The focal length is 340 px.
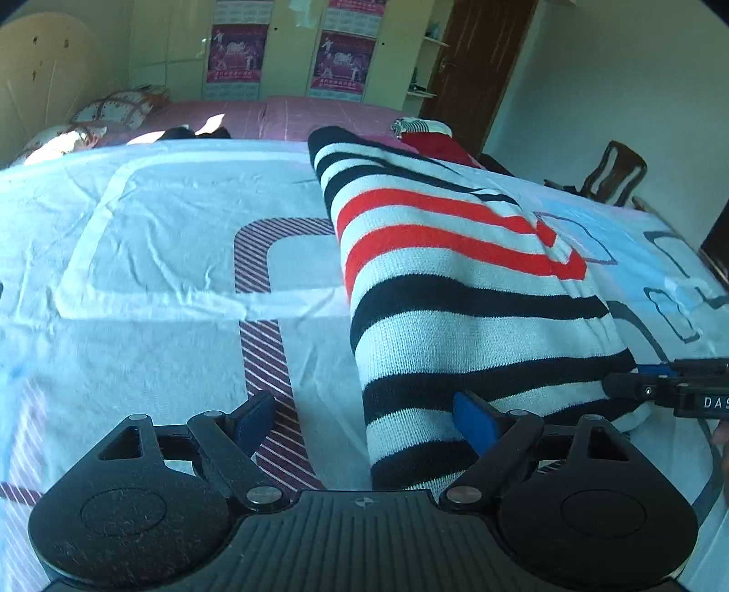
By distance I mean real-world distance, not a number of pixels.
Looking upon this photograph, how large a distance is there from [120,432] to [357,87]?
2636 mm

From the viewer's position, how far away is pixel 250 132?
3.834 feet

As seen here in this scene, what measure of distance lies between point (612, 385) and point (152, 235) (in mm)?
362

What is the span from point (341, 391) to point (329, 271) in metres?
0.10

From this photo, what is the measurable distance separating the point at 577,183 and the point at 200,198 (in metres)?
2.87

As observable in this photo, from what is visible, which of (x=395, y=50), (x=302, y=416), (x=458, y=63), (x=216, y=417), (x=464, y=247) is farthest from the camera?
(x=458, y=63)

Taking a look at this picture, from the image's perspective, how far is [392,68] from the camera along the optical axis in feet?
6.66

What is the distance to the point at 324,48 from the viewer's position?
179.6 cm

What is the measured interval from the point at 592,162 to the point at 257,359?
2.89 meters

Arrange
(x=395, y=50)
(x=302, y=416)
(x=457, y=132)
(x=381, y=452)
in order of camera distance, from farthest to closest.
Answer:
(x=457, y=132)
(x=395, y=50)
(x=302, y=416)
(x=381, y=452)

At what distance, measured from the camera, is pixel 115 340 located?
0.16 metres

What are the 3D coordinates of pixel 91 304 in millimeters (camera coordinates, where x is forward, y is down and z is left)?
(171, -7, 181)

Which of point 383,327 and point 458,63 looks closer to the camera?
point 383,327

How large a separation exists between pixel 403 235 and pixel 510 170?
134.32 inches

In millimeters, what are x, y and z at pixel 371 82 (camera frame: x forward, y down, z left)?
(2086, -1713, -35)

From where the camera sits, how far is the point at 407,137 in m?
1.27

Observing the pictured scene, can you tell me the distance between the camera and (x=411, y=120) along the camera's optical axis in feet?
4.56

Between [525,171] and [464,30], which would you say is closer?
[464,30]

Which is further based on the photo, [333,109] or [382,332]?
[333,109]

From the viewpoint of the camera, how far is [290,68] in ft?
6.11

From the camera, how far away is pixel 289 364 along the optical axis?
18.2 cm

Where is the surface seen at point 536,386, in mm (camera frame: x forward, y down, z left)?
(174, 40, -96)

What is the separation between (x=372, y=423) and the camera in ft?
0.47
